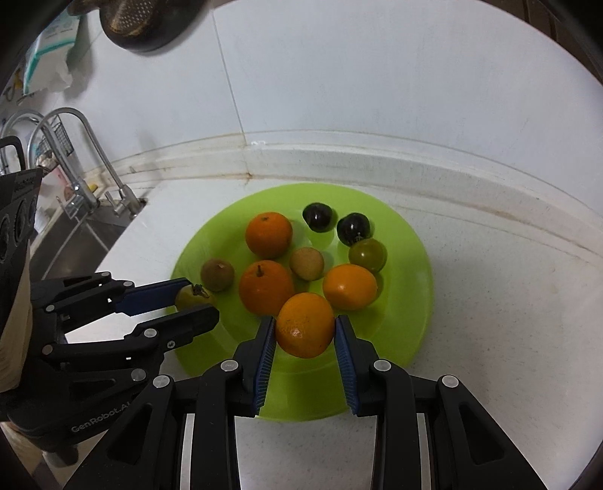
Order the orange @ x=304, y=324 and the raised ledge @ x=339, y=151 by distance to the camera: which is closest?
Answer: The orange, I think.
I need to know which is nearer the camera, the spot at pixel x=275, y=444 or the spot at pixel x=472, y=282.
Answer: the spot at pixel x=275, y=444
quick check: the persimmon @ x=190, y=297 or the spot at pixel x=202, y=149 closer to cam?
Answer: Should be the persimmon @ x=190, y=297.
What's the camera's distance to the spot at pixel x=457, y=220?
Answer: The spot at pixel x=457, y=220 sits about 215mm away.
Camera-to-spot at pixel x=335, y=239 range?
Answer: That's 209mm.
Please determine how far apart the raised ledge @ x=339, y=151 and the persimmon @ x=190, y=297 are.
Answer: My estimate is 212mm.
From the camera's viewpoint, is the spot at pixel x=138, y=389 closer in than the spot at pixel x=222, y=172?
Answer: yes
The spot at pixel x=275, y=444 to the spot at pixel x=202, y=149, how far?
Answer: The distance is about 371mm.
